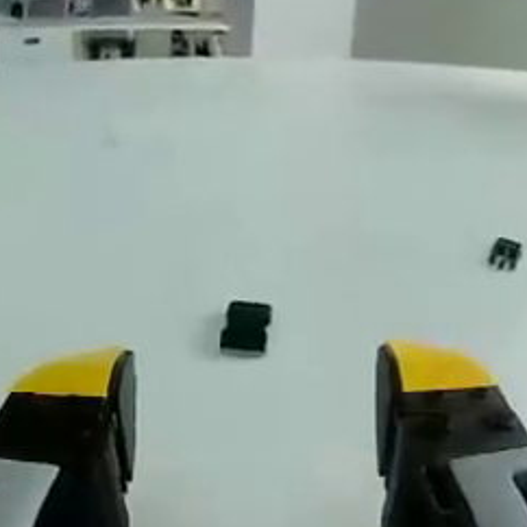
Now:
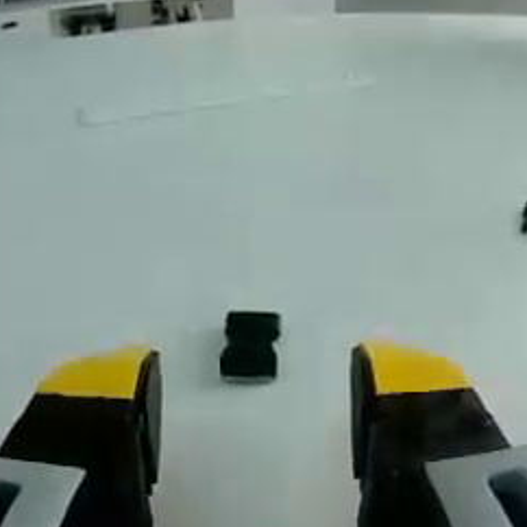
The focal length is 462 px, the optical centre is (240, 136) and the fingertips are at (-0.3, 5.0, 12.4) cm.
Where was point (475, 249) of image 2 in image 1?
[446, 274]
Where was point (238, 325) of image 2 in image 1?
[237, 312]
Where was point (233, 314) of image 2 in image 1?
[234, 303]
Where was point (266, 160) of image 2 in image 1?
[271, 184]
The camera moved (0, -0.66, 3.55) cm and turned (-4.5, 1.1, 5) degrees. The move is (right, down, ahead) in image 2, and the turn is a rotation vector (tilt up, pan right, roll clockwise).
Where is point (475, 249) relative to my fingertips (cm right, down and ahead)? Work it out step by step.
Same point in image 1: (446, 274)
Lens distortion: too large to triangulate
Estimated depth: about 19.4 cm
Right of the camera: about 11.2 cm
Down from the camera: about 5.3 cm
Offset = (right, down, depth) - fingertips = (11.2, 5.3, 19.4) - (-0.3, 5.0, 12.4) = (11.5, 0.3, 7.0) cm
If I closed now, would that point be between the fingertips? no
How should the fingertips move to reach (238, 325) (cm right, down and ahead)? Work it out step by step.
Same point in image 1: (237, 312)
Lens distortion: noticeable, but triangulation still works here
With the camera's turn undone = (237, 312) rotated by (4.5, -1.1, -5) degrees = (242, 272)
Parallax in y = 272 - 325 = -53 px
Pixels from centre = 272 - 136 = 136 px
Depth = (focal length * move down - pixels from centre * move ahead) / parallax = (462 * (-0.66) - 136 * 3.55) / (-53) = (-304.92 - 482.8) / (-53) = -787.72 / (-53) = 14.9 cm
Right of the camera: about -0.1 cm
Down from the camera: about 6.5 cm
Offset = (right, down, depth) - fingertips = (-0.1, 6.5, 14.9) - (-0.3, 5.0, 12.4) = (0.2, 1.5, 2.5) cm
If I closed now, would that point be between the fingertips? no
